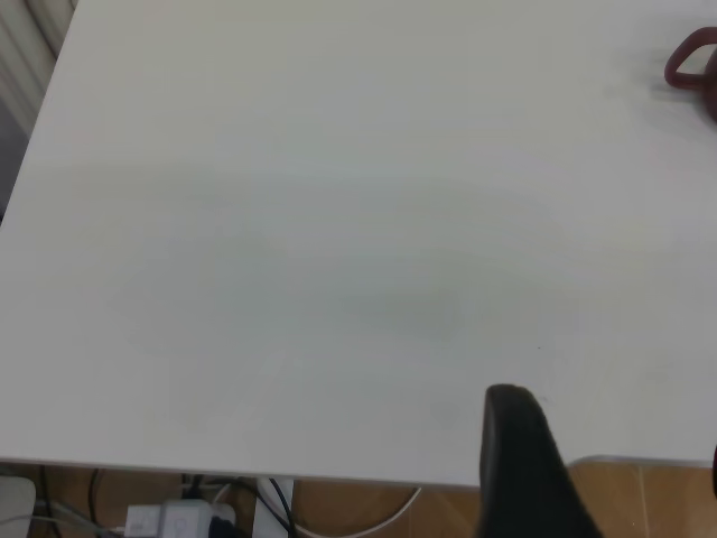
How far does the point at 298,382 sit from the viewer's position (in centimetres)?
47.7

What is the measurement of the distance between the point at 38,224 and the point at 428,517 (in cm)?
82.0

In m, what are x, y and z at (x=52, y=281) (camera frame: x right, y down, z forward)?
(-0.232, 0.003, 0.513)

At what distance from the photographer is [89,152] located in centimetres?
56.2

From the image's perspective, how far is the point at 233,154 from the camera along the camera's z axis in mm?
560

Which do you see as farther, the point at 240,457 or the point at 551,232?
the point at 551,232

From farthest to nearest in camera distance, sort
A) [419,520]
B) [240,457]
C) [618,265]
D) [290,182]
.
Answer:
[419,520] > [290,182] > [618,265] > [240,457]

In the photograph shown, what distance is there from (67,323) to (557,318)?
352 mm

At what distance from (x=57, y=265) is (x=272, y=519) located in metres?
0.732

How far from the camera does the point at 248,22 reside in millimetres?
620

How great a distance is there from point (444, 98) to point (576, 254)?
0.176m

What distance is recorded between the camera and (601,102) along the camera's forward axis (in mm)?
578

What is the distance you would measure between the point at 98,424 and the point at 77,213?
0.170m

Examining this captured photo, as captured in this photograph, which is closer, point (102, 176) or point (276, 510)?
point (102, 176)

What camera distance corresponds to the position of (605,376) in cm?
47.7

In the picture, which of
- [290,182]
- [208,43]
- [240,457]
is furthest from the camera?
[208,43]

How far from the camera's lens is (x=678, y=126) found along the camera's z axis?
56.7cm

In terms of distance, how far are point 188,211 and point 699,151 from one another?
1.342ft

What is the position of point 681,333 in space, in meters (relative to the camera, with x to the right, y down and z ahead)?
(0.223, 0.040, 0.490)

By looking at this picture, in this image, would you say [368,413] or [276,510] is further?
[276,510]

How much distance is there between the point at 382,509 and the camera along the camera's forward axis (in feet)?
3.735

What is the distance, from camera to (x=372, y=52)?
604 mm

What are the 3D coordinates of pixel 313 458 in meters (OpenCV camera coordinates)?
(-0.035, 0.120, 0.455)
